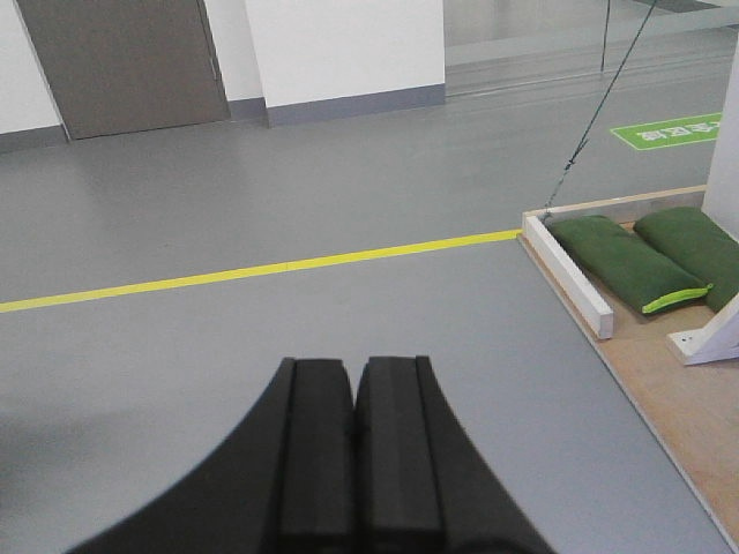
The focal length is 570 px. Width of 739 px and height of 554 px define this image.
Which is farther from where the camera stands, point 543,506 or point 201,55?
point 201,55

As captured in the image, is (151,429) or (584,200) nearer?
(151,429)

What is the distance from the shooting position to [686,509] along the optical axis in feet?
3.27

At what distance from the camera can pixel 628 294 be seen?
1.41 m

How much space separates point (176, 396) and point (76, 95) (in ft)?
7.88

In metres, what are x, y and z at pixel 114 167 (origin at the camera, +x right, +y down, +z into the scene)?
(-1.184, -0.410, 2.835)

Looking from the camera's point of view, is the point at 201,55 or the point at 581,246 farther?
the point at 201,55

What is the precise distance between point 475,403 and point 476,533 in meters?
1.24

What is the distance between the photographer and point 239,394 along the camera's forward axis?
137.7 cm

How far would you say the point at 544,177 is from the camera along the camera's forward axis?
7.126 ft

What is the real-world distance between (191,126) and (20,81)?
2.967ft

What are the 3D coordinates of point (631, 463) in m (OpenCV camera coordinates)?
(0.520, 0.401, 1.087)

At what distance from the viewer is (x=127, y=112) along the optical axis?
324.0cm

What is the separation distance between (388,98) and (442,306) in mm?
1757

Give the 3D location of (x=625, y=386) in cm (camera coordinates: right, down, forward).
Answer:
(57.8, 29.0, 123.3)

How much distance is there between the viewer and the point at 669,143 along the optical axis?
229.9 cm

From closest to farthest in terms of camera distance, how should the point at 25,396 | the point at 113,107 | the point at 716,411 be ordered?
the point at 716,411 → the point at 25,396 → the point at 113,107

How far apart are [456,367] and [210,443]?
0.58 meters

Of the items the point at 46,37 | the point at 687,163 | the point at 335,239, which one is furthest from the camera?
the point at 46,37

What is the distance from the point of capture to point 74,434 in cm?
133.6

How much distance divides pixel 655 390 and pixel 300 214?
4.407 ft

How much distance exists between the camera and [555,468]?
110.0 cm

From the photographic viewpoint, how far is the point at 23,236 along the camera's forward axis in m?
2.30
